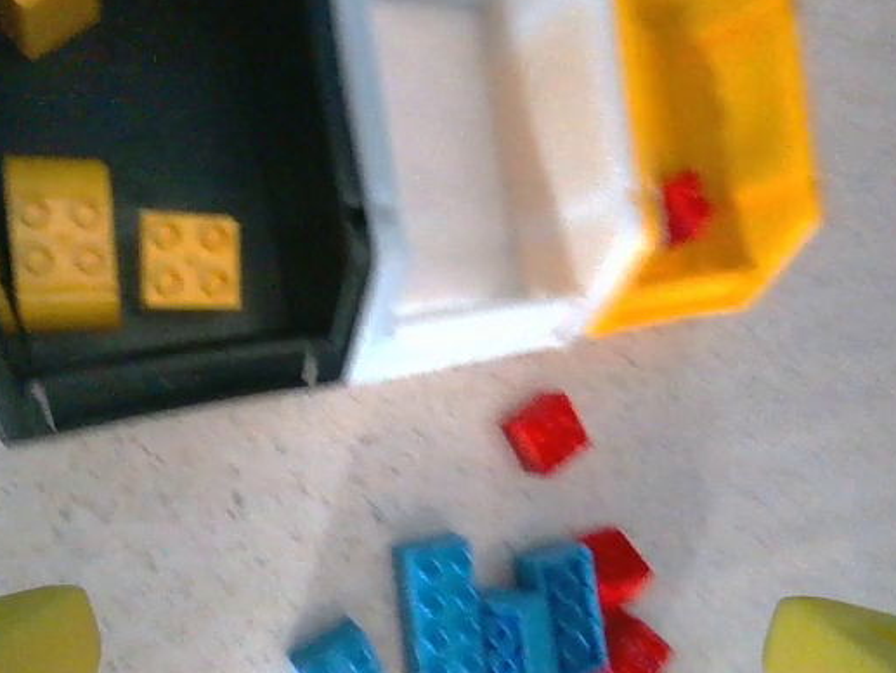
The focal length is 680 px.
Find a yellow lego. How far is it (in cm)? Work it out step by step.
Position in the image: (59, 198)
Endpoints: (55, 160), (69, 331)
Span in pixels = sqrt((69 - 55)^2 + (331 - 160)^2) = 172 px
Physical span: about 6.0 cm
Depth = focal length * physical span / span in pixels = 680 * 6.0 / 172 = 23.7 cm
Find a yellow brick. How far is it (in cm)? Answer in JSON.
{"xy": [44, 4], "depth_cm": 21.9}
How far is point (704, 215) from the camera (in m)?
0.357
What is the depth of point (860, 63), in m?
0.477
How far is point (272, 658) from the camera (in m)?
0.286
